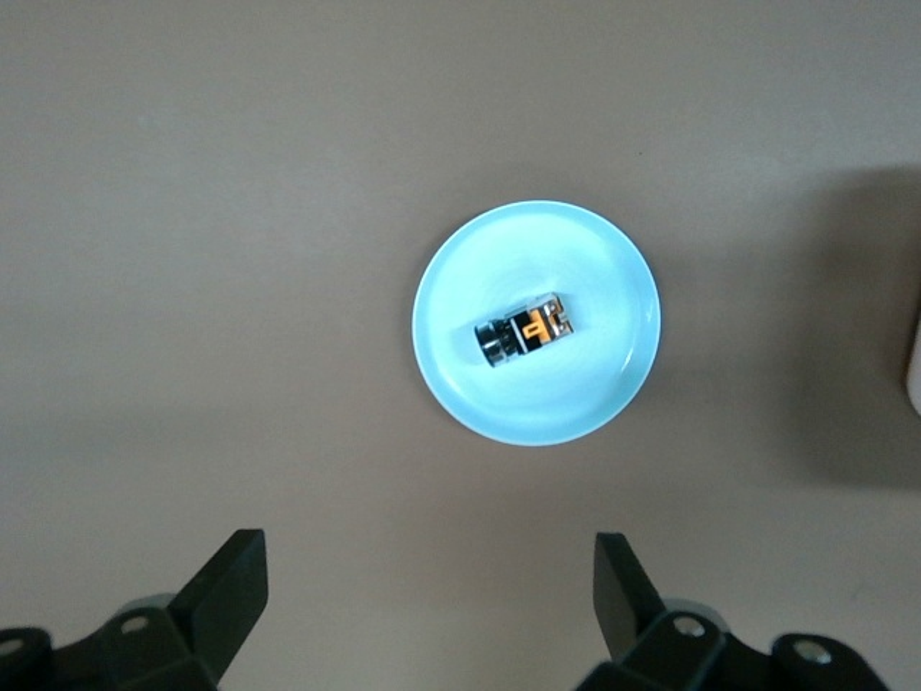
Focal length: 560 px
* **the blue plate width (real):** 18.5 cm
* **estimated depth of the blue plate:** 42.1 cm
